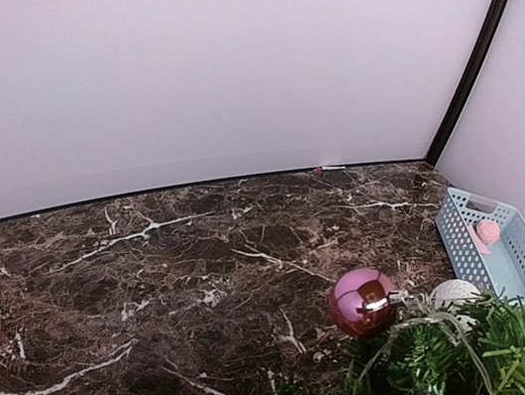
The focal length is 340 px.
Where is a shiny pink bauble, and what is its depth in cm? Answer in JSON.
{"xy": [361, 310], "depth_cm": 20.5}
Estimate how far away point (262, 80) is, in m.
0.558
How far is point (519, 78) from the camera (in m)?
0.654
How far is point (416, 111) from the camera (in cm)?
79.4
